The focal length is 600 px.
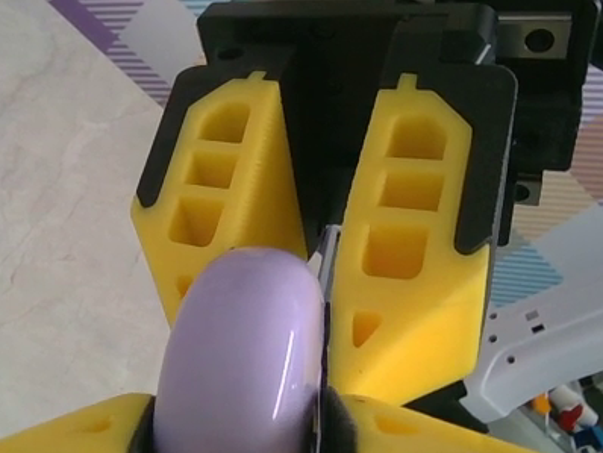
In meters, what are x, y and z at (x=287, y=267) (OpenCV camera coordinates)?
(-0.002, 0.006, 0.088)

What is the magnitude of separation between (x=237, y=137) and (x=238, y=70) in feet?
0.052

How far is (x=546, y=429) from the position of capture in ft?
2.826

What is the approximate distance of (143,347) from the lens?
1.441ft

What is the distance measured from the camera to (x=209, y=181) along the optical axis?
5.06 inches

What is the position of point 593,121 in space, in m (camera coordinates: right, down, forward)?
(0.309, -0.112, 0.660)

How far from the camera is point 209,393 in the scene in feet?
0.245

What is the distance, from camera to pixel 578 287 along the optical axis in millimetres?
414

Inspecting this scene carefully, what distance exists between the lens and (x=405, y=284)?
103 mm

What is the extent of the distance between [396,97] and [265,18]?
4.3 cm

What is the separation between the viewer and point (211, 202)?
120 mm

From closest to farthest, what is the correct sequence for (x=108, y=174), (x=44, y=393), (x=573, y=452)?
(x=44, y=393), (x=108, y=174), (x=573, y=452)

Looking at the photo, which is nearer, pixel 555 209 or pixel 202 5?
pixel 202 5

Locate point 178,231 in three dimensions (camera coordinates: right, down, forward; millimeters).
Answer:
(-26, 1, 122)

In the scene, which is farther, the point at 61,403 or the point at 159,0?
the point at 159,0

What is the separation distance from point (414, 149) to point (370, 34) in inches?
1.32

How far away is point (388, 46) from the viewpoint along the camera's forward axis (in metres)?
0.139

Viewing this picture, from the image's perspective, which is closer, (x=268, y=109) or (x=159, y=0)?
(x=268, y=109)

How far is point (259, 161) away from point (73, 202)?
38.7cm

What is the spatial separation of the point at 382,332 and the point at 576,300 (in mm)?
352

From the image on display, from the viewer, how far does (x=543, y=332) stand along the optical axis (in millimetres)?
410

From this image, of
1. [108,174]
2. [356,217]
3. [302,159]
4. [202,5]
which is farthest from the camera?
[202,5]

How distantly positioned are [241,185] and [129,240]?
0.395m
